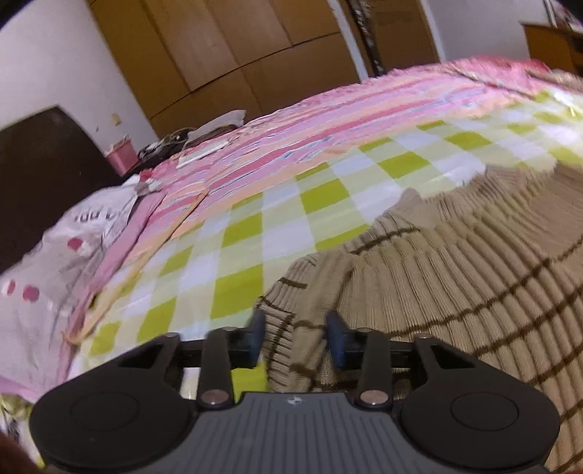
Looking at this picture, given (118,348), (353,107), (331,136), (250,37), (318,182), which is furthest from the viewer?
(250,37)

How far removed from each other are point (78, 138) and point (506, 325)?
4.851 feet

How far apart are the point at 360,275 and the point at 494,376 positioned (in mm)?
136

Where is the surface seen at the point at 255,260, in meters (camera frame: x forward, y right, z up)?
(0.292, -0.041, -0.007)

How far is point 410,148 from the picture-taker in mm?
347

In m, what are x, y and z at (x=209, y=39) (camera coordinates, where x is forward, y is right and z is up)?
(1.484, -0.618, 1.585)

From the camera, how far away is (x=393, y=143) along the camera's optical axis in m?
0.377

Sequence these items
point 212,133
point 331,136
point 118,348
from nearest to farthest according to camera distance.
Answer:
point 118,348 → point 331,136 → point 212,133

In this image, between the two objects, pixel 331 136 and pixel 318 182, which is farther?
pixel 331 136

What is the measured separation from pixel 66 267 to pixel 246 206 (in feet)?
1.213

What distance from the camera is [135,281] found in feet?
1.275

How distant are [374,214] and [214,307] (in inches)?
7.40

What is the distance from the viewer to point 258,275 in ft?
0.887

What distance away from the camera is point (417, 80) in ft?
2.229

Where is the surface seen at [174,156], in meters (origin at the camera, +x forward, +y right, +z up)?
(1.062, -0.521, 0.426)

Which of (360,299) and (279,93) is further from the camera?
(279,93)

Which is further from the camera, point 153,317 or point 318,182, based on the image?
point 318,182

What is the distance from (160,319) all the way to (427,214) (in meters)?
0.301

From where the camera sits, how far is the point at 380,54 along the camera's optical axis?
6.431 ft

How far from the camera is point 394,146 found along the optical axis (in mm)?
368

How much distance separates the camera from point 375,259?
20.5 cm

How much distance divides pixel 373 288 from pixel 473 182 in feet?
0.551

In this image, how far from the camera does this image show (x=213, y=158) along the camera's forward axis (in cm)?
81.9
